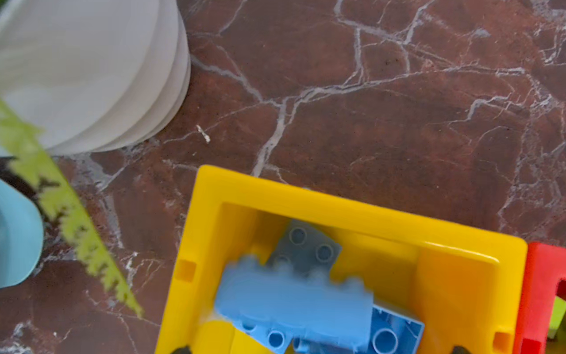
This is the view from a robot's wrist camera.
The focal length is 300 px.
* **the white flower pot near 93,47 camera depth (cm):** 10.2
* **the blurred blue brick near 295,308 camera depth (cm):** 12.6
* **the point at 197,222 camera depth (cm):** 10.7
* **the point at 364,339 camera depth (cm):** 12.5
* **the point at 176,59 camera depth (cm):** 15.7
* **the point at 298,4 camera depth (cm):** 19.1
